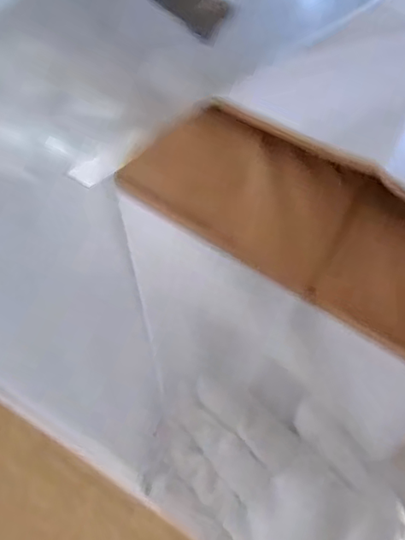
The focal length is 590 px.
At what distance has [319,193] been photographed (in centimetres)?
37.3

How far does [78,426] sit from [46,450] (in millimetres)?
31

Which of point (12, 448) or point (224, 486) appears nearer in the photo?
point (224, 486)

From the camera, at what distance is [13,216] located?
1.258ft

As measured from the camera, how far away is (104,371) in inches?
14.34

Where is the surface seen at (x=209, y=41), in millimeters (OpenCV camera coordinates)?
(4, -126, 315)

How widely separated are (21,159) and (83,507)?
20.0cm

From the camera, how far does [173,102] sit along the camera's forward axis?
1.077 ft

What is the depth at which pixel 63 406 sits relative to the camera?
35.8 cm

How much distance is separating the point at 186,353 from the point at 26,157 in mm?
146

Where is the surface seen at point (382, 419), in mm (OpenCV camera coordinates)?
(103, 84, 349)

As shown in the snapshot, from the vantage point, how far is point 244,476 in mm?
330

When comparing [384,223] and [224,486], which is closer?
[224,486]

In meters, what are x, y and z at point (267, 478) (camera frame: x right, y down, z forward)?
(0.034, 0.107, 0.327)

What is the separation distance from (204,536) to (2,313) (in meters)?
0.17

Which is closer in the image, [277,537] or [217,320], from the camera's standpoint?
[277,537]

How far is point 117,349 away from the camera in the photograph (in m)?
0.37

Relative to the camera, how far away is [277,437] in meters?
0.34

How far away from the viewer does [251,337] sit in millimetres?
368

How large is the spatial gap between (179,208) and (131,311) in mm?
70

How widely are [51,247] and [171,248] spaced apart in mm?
75
